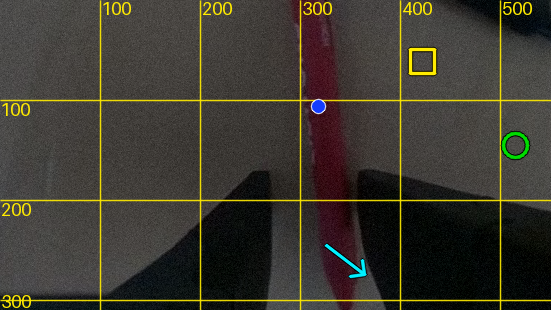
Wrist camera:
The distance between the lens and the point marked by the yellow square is 10.7 cm.
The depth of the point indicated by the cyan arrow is 12.0 cm.
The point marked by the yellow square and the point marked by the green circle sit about 3.1 cm from each other.
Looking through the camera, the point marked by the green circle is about 11.3 cm away.
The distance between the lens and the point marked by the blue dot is 10.2 cm.
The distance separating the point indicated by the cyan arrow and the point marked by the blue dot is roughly 4.6 cm.
